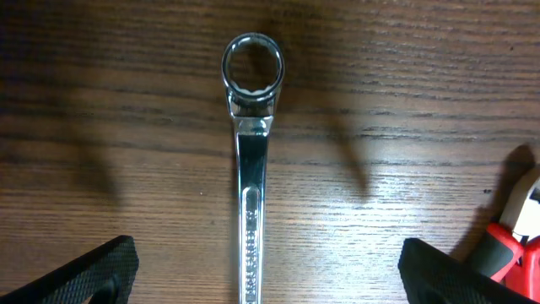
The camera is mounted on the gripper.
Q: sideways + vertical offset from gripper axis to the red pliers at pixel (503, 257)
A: 96 millimetres to the right; 14 millimetres down
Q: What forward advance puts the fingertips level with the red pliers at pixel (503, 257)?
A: around 11 millimetres
